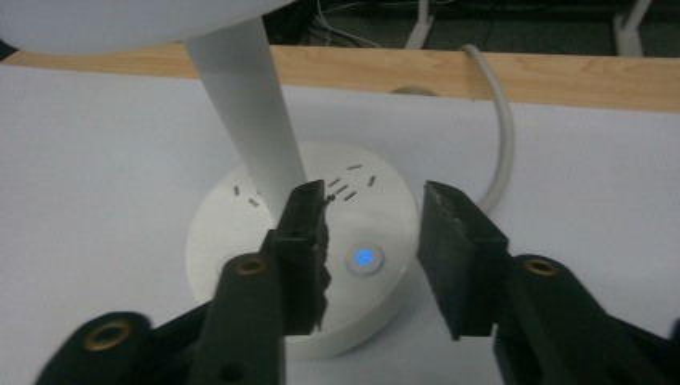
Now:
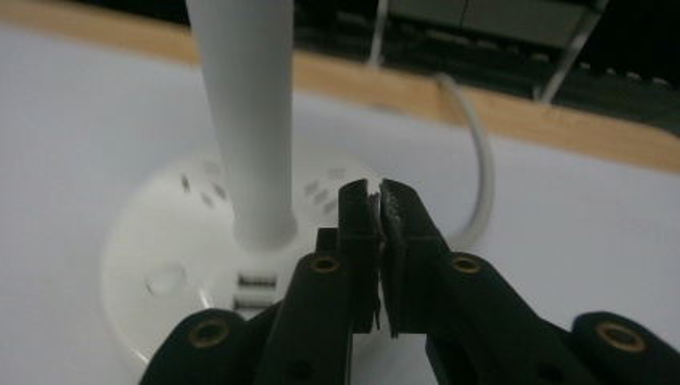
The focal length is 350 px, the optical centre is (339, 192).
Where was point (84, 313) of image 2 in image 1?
[181, 293]
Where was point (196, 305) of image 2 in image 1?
hidden
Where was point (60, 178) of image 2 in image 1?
[151, 194]
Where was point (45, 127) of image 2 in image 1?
[136, 155]
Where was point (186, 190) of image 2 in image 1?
[237, 194]
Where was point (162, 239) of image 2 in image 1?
[224, 236]
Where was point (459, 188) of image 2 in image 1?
[479, 161]
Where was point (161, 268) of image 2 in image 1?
[224, 257]
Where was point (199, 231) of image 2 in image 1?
[249, 227]
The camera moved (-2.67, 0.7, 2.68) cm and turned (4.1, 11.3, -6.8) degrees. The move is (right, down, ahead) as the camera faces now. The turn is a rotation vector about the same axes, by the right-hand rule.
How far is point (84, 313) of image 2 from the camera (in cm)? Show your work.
In image 1: (181, 293)
Lens distortion: small
Without the rotation = (181, 293) rotated by (-4.1, -11.3, 6.8) degrees = (68, 308)
Parallax in x = 68 - 84 = -16 px
Pixels from centre = 68 - 339 = -271 px
Depth = (focal length × move right - pixels from centre × move ahead) / parallax = (350 × (-2.67) - (-271) × 2.68) / (-16) = (-934.5 - (-726.28)) / (-16) = -208.22 / (-16) = 13.0 cm
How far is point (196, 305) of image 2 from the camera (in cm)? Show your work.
In image 1: hidden, so can't triangulate
Depth ≈ 11.3 cm
